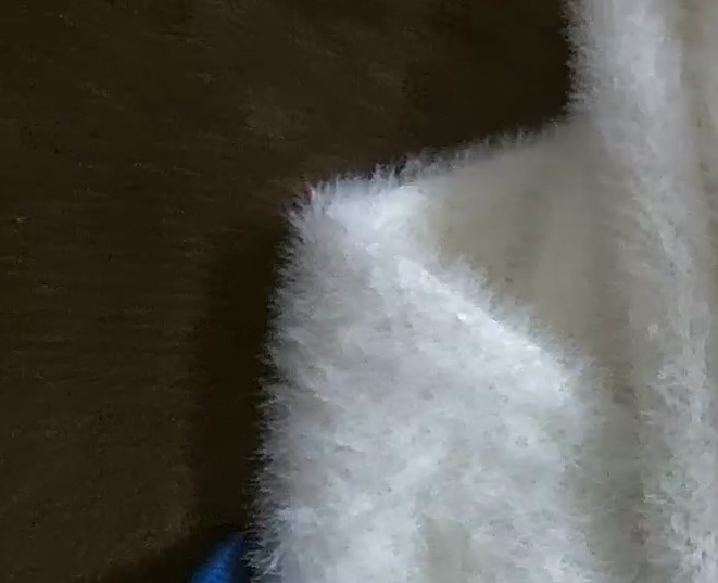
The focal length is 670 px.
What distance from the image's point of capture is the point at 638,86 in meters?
0.114

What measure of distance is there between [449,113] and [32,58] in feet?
0.289

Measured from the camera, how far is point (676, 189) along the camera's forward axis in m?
0.110

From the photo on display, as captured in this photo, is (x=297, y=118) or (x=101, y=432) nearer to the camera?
(x=101, y=432)

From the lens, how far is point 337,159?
13.0cm

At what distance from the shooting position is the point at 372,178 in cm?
13.1

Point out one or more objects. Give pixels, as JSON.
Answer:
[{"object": "white fuzzy sweater", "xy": [632, 388]}]

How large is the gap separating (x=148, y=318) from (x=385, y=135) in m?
0.059

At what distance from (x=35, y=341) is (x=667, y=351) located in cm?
10.7

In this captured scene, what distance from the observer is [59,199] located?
0.365 ft

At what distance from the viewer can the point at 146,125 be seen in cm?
11.9

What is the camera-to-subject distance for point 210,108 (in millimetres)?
123

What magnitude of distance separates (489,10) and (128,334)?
0.353 ft

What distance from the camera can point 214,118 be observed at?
0.123 meters

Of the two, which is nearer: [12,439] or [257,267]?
[12,439]

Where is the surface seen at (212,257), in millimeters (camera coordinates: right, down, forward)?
(-27, -6, 118)

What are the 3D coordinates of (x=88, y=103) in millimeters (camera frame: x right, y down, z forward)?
(-53, -35, 116)
